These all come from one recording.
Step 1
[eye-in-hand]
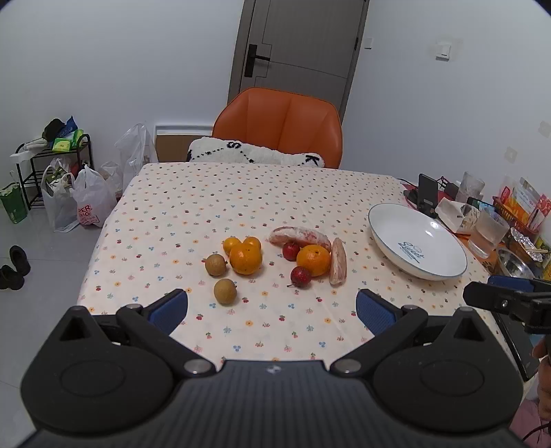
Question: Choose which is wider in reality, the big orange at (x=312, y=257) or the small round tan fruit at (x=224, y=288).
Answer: The big orange.

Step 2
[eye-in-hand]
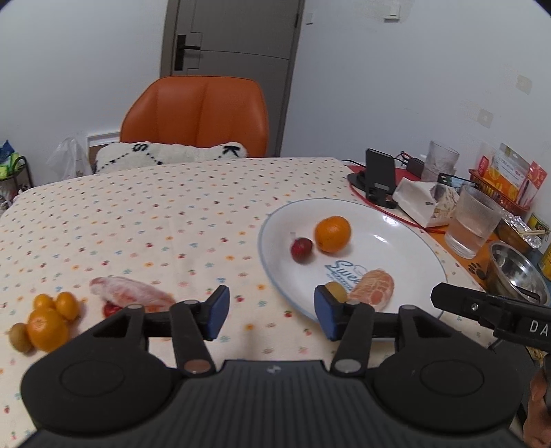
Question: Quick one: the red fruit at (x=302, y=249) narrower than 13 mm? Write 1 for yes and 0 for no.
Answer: 0

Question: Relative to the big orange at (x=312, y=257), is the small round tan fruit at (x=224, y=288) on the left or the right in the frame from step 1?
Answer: Left.

